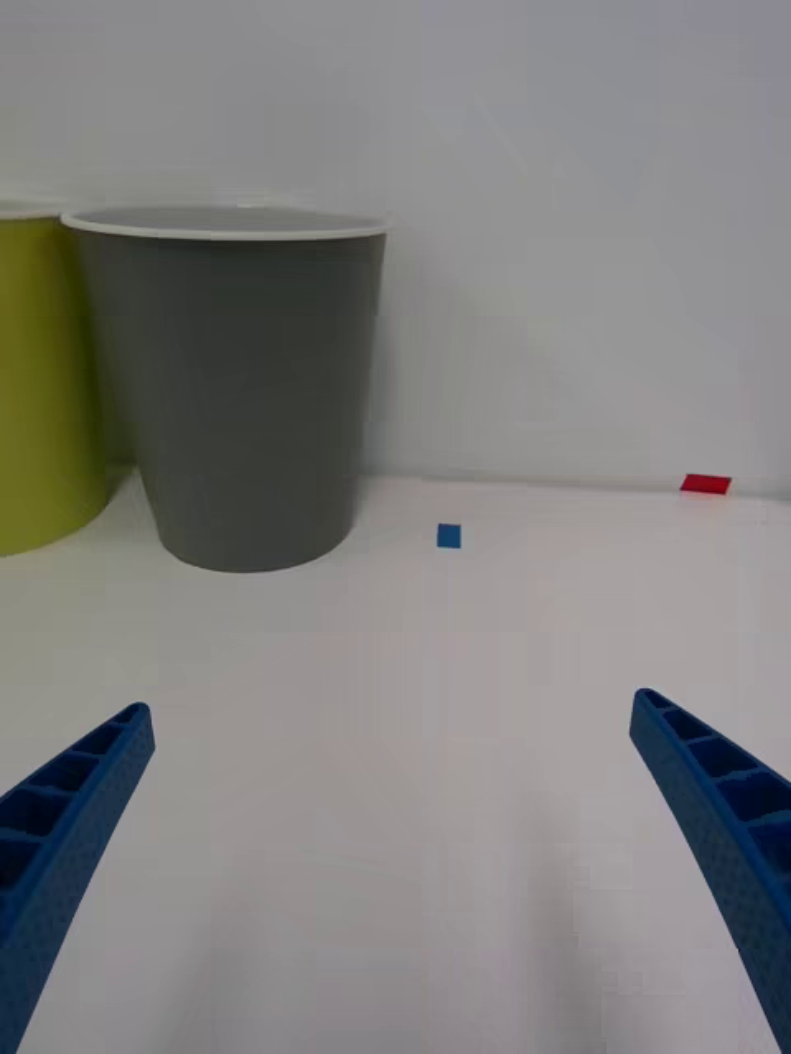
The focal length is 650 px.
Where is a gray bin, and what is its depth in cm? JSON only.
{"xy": [248, 389], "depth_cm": 39.1}
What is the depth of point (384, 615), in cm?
43.6
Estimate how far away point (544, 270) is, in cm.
52.2
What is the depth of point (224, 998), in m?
0.23
